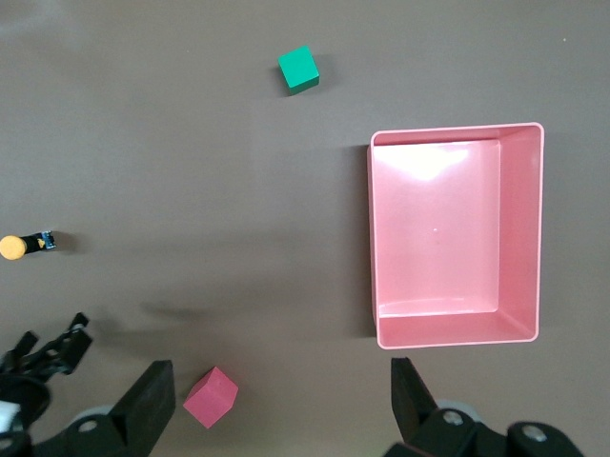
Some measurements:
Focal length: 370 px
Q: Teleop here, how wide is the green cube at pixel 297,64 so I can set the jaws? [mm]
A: 49 millimetres
